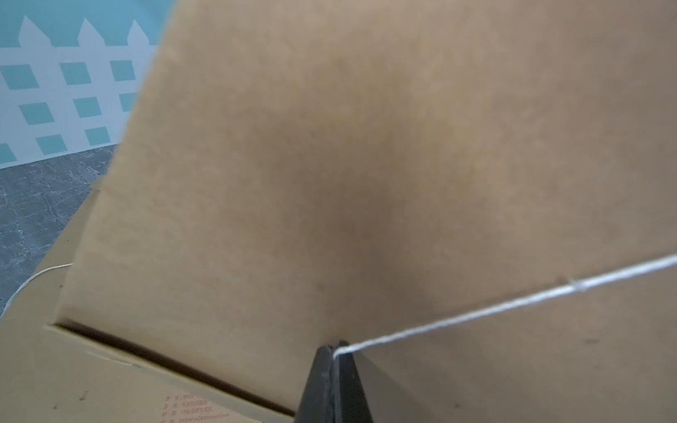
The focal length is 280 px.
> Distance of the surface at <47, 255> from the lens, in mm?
296 mm
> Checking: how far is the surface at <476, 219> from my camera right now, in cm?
6.3 cm
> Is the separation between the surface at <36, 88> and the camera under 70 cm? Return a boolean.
true
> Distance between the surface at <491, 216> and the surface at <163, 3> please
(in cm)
56.3 cm
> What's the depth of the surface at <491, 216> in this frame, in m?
0.063 m
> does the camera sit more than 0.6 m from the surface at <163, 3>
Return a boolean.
false
